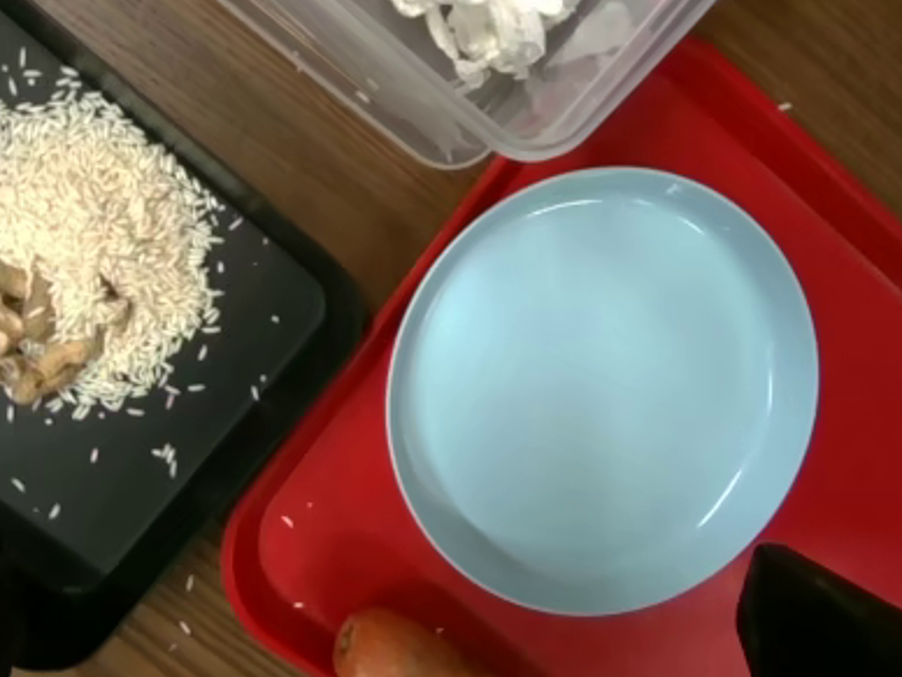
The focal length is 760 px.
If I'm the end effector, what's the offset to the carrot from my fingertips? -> 0.010 meters right / 0.180 meters down / 0.133 meters forward.
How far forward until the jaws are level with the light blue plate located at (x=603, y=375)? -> 0.210 meters.
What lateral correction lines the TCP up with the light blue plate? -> 0.096 meters right.
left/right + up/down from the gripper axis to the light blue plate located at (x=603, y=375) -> 0.096 meters right / 0.093 meters down.
